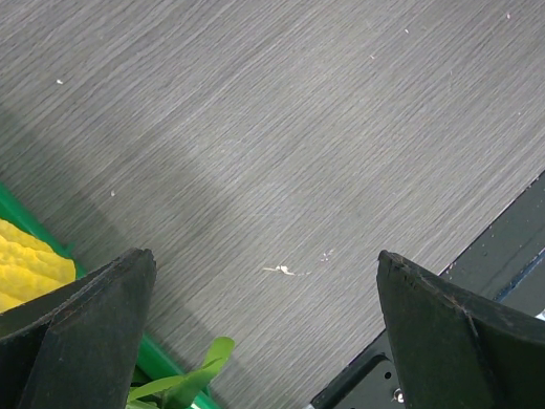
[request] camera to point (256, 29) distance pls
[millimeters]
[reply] approx. 274 millimeters
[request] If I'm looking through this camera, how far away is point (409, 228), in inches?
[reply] approx. 12.8 inches
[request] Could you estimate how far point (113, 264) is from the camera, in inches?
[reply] approx. 4.8 inches
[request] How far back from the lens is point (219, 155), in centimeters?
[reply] approx. 27.7 centimeters
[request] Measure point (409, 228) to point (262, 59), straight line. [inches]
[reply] approx. 6.7 inches
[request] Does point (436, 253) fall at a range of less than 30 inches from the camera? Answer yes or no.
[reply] yes
